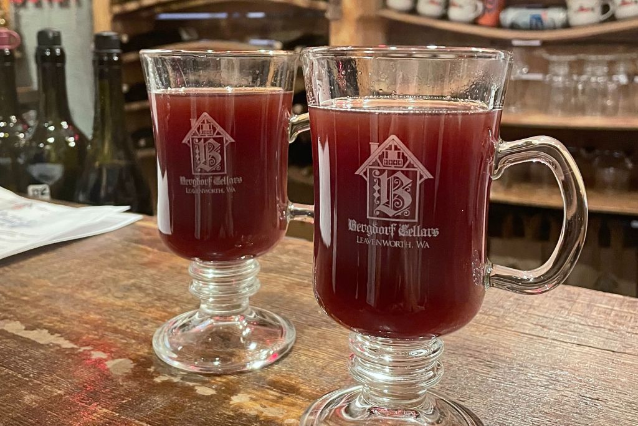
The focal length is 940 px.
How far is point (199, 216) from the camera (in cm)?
40.8
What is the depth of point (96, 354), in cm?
40.8
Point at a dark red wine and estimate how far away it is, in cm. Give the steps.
Location: (402, 213)
Edge pixels: (398, 338), (404, 100)
Span in pixels = √((404 - 398)² + (338 - 100)²) = 238 px
Physical span ≈ 8.6 cm
Distance from the camera = focal length · physical span / span in pixels = 940 · 8.6 / 238 = 34.0 cm
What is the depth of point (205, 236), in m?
0.409
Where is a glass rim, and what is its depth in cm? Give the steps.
Location: (408, 53)
Edge pixels: (301, 51), (511, 55)
Span in pixels = √((511 - 301)² + (55 - 51)²) = 210 px
Physical span ≈ 7.4 cm
Distance from the camera = focal length · physical span / span in pixels = 940 · 7.4 / 210 = 33.1 cm
